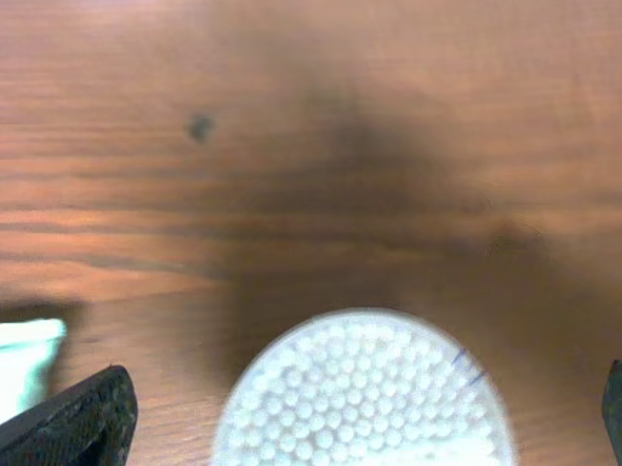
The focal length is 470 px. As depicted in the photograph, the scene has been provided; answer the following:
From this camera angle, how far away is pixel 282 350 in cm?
13.3

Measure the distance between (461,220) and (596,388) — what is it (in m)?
0.103

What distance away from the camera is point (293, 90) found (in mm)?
256

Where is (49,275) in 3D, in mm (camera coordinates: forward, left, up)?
(217, 114, -19)

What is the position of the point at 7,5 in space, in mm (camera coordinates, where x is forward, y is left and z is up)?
(268, 162, 123)

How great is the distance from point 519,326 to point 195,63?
0.218 m

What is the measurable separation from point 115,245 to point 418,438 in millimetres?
162

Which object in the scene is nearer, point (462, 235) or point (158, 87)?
point (462, 235)

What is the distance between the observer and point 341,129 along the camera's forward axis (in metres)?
0.249

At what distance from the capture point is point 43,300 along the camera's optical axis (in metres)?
0.213

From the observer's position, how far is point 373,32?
27.4 centimetres

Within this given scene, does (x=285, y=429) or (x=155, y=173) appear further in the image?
(x=155, y=173)

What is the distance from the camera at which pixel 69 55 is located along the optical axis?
10.17 inches

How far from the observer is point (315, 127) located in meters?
0.249

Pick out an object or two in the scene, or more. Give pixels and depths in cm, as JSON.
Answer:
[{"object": "white disc", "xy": [365, 405], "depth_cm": 12.8}]

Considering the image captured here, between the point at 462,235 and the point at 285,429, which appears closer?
the point at 285,429

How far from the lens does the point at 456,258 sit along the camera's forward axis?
22.6cm

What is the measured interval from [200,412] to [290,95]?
16.4cm
